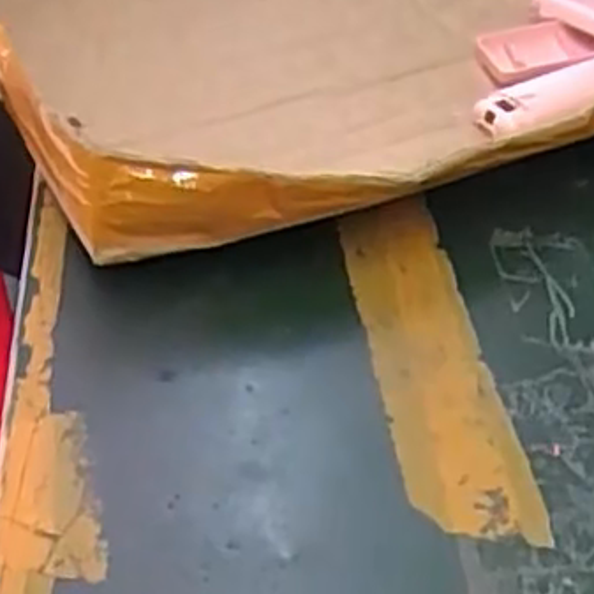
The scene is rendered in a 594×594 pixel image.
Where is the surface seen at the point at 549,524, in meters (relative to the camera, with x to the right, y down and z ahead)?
(0.095, 0.084, 0.415)

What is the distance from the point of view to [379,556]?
16.22 inches

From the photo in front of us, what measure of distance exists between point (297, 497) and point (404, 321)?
105 millimetres

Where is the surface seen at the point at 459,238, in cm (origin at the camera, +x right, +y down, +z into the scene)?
(8.3, -3.0, 54.8)

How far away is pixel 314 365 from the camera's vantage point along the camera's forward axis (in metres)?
0.485

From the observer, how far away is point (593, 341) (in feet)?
1.591

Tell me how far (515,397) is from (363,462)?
0.236ft

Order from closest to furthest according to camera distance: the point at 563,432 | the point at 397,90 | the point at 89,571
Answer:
the point at 89,571 → the point at 563,432 → the point at 397,90

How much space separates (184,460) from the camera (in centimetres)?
44.3

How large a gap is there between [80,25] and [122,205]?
273 mm

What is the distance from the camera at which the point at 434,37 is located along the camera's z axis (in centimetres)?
67.9

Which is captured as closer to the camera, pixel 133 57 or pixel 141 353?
pixel 141 353

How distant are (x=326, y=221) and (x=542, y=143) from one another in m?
0.114

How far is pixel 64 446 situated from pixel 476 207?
246 millimetres

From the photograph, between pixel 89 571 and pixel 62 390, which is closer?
pixel 89 571

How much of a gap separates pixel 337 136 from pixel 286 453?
0.213 metres

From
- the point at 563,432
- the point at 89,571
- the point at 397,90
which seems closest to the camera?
the point at 89,571

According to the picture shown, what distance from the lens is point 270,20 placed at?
71.7 cm

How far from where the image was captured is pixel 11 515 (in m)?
0.422

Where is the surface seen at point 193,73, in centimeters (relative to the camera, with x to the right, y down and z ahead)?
(-6.5, -14.0, 66.5)

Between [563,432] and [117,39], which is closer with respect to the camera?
[563,432]

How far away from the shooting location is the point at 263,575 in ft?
1.334

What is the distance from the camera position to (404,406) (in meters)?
0.458
